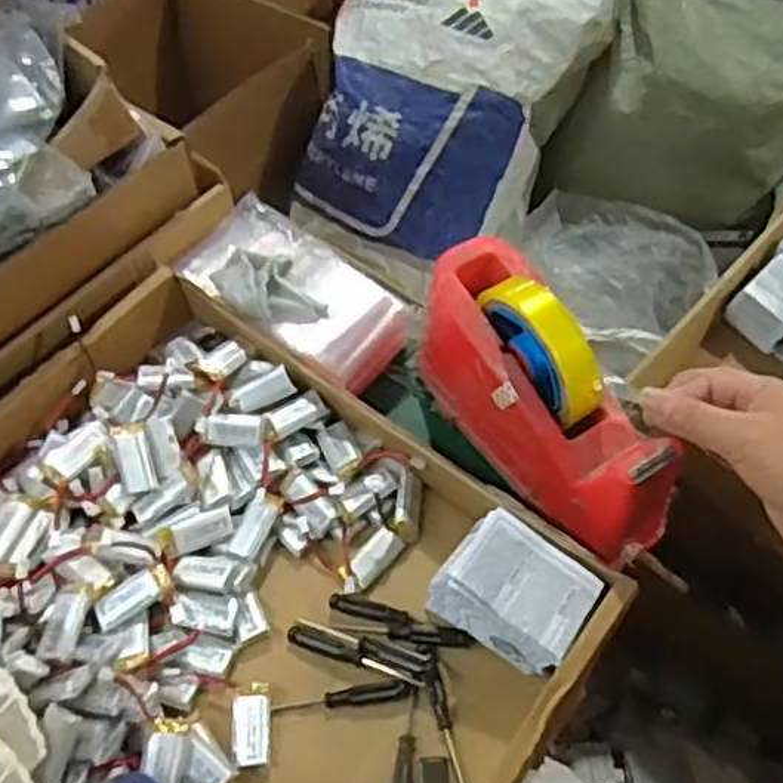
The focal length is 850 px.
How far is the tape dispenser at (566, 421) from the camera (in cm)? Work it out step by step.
Edge pixels: (432, 271), (659, 538)
Physical size ≈ 21.4 cm
Size in the image = √((659 - 432)² + (538 - 271)²) = 350 px
Distance = focal length × physical size / size in the image = 850 × 21.4 / 350 = 52.0 cm
